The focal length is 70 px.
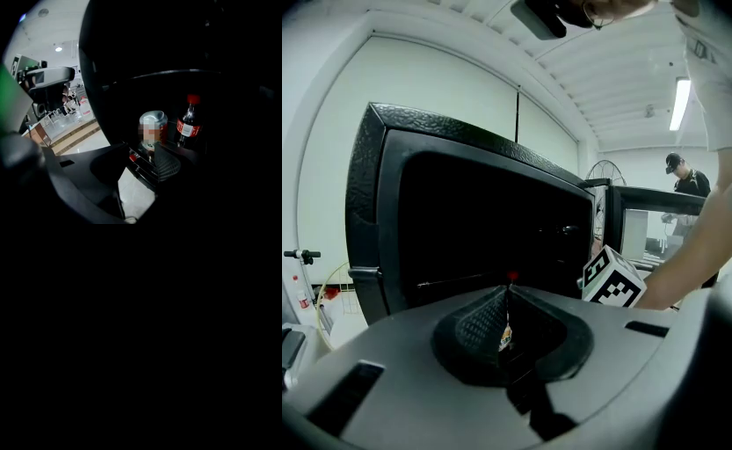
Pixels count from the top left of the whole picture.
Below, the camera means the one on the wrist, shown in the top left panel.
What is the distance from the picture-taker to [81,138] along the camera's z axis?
1.02 m

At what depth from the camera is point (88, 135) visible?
1153 mm

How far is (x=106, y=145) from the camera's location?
3.360ft

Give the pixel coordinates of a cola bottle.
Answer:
(189, 122)

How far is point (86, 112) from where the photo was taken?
4.705 feet

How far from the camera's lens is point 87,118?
144.8 cm

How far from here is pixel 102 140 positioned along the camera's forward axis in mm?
1110

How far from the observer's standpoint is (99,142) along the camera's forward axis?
1.06 meters
